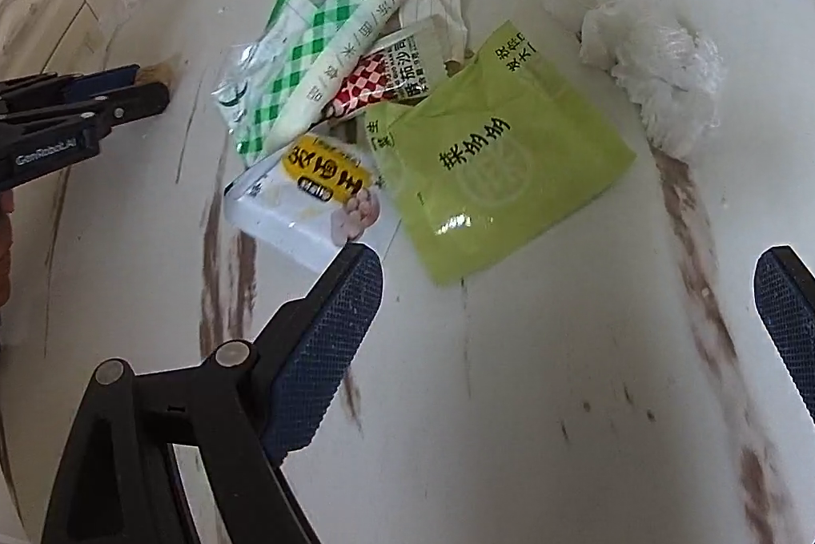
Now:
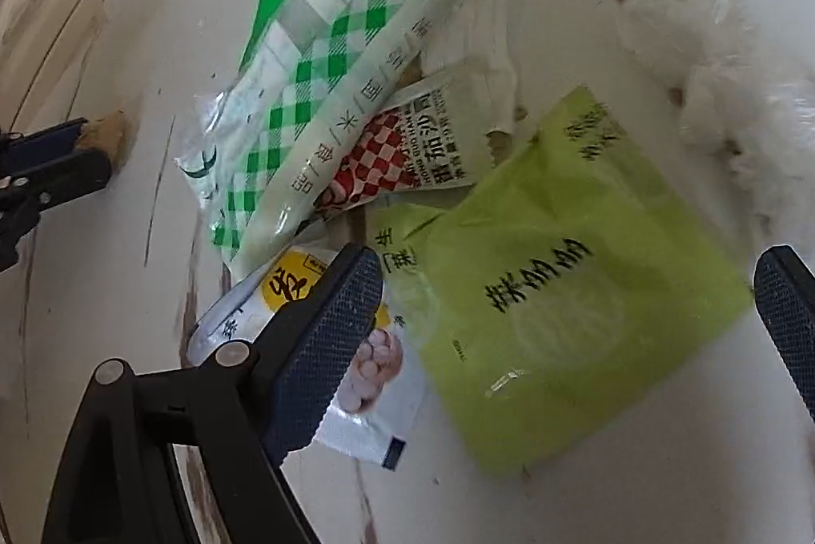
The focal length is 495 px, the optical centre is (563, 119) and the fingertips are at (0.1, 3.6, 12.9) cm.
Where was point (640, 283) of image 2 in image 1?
[546, 148]
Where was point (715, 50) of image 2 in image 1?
[604, 0]
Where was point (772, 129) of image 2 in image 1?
[640, 43]
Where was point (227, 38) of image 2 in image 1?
[247, 16]
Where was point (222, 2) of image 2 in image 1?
out of view
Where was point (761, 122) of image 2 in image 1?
[631, 40]
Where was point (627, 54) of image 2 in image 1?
[547, 13]
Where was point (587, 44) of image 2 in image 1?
[519, 8]
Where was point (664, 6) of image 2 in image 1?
out of view
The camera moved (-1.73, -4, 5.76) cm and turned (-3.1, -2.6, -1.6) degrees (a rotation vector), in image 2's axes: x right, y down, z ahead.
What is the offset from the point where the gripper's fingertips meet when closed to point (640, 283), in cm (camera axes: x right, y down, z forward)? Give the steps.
Same point in image 1: (546, 148)
Lens distortion: small
With the camera's turn undone = (546, 148) rotated by (3.1, 2.6, 1.6) degrees = (568, 121)
Parallax in y = 121 - 283 = -162 px
Pixels from centre = 121 - 119 = 2 px
Depth = (focal length * move down - pixels from centre * move ahead) / parallax = (495 * (-4) - 2 * 5.76) / (-162) = (-1980 - 11.52) / (-162) = -1991.52 / (-162) = 12.3 cm
Right of the camera ≈ 2.0 cm
Down from the camera ≈ 4.3 cm
From the fingertips = (right, down, depth) - fingertips = (2.0, 4.3, 12.3) - (0.1, 3.6, 12.9) = (1.9, 0.7, -0.6) cm
Would the fingertips close on that exact spot? yes
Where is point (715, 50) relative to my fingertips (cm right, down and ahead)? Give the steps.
Same point in image 1: (604, 0)
Lens distortion: small
With the camera's turn undone = (604, 0) rotated by (3.1, 2.6, 1.6) degrees = (631, -28)
Parallax in x = 631 - 715 = -84 px
Pixels from centre = 631 - 563 = 68 px
Depth = (focal length * move right - pixels from centre * move ahead) / parallax = (495 * (-1.73) - 68 * 5.76) / (-84) = (-856.35 - 391.68) / (-84) = -1248.03 / (-84) = 14.9 cm
Right of the camera ≈ 4.8 cm
Down from the camera ≈ -2.1 cm
From the fingertips = (right, down, depth) - fingertips = (4.8, -2.1, 14.9) - (0.1, 3.6, 12.9) = (4.7, -5.7, 2.0) cm
Would the fingertips close on that exact spot? no
